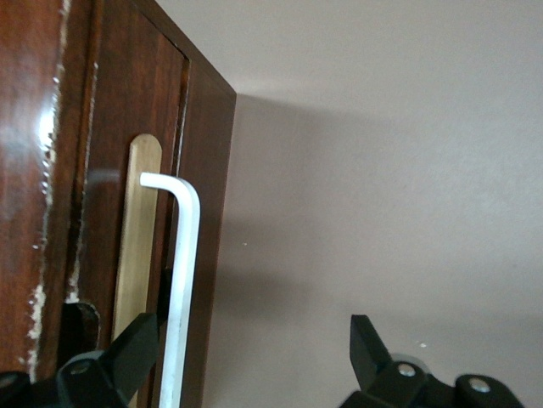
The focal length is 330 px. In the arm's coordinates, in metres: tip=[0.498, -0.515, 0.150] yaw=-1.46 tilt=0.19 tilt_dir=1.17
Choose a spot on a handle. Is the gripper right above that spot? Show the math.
Handle: pixel (185, 281)
Spot straight below the gripper: (292, 271)
Gap right in the image: about -0.038 m
Gap up in the image: about 0.023 m, after correcting for the viewing angle (in raw pixels, the point is below the landing spot)
Image right, in the arm's axes = (cos(yaw), sin(yaw)) = (cos(-1.46), sin(-1.46)) = (0.111, -0.994)
Image up, in the arm's axes = (-sin(yaw), cos(yaw)) = (0.994, 0.111)
Move = gap right * image right + gap up * image up = -0.038 * (0.111, -0.994) + 0.023 * (0.994, 0.111) = (0.019, 0.040) m
Target = tip + move = (0.498, -0.515) + (0.019, 0.040) = (0.517, -0.475) m
Distance to move = sqrt(0.019^2 + 0.040^2) = 0.044 m
Lined up (within 0.02 m)? 0.044 >= 0.02, so no
